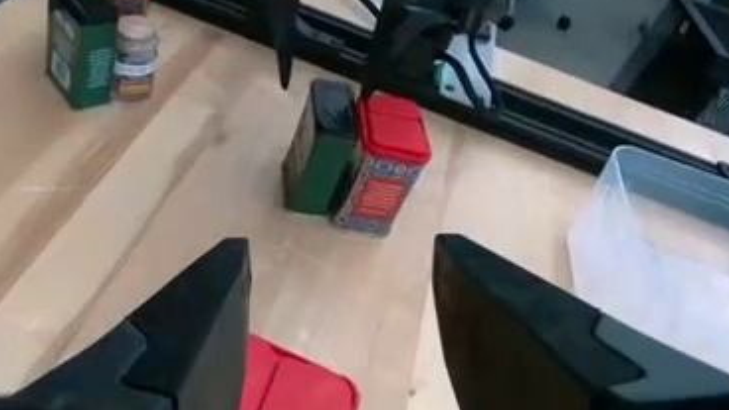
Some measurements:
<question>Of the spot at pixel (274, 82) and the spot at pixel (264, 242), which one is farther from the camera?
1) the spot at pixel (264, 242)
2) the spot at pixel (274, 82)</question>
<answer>2</answer>
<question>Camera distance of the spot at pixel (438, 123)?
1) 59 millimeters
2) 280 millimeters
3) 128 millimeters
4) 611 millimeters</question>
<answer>4</answer>
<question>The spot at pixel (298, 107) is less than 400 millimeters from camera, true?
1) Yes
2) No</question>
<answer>2</answer>
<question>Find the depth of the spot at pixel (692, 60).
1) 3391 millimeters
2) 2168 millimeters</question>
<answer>2</answer>
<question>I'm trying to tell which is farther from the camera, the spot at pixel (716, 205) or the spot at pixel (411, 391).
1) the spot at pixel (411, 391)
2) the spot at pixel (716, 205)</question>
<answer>2</answer>
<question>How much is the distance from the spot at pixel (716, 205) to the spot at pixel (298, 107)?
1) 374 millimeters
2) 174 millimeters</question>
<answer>1</answer>
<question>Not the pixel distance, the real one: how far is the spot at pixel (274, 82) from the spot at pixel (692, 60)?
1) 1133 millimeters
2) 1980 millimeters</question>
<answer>2</answer>
